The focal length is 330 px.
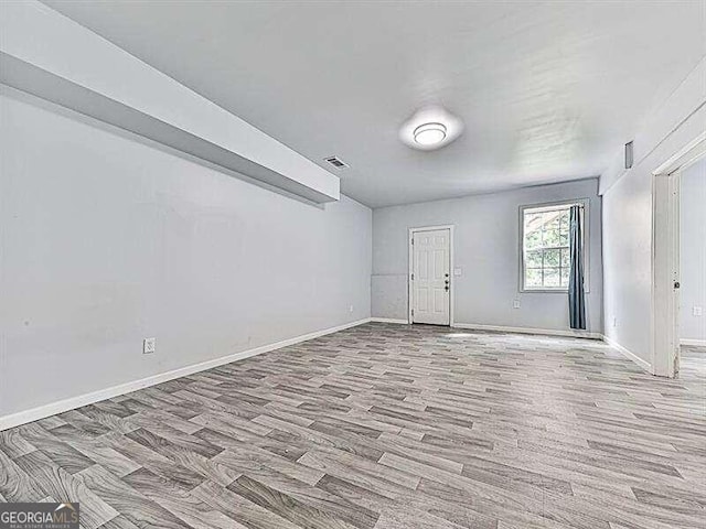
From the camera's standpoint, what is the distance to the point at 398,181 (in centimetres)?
545

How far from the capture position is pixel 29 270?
225 centimetres

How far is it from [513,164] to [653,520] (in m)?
4.27

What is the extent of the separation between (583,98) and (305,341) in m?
4.43

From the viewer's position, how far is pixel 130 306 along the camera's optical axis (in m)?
2.85

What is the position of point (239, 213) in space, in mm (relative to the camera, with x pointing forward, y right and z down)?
(4008, -1382, -627)

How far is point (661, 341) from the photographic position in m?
3.33

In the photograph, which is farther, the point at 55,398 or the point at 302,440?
the point at 55,398

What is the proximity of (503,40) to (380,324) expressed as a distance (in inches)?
216

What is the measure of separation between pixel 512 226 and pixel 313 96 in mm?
4613

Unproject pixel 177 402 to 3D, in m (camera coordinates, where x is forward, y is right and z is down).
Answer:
(2.59, -1.39, 1.09)

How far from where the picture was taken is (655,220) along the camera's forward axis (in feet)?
11.0

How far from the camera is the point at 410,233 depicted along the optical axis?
23.2 feet

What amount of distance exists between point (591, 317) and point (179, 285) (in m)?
6.07

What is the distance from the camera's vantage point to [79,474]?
64.8 inches

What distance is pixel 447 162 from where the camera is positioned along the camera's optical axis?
4562 millimetres

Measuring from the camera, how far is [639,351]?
3.71 meters

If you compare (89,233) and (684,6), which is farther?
(89,233)

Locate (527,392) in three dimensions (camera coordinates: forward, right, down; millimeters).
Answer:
(2822, 1505, 1106)

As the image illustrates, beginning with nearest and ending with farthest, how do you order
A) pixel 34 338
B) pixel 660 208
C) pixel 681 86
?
pixel 34 338 < pixel 681 86 < pixel 660 208

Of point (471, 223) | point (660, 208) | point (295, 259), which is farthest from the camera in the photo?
point (471, 223)

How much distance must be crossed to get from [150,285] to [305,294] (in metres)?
2.46

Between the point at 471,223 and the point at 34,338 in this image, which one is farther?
the point at 471,223
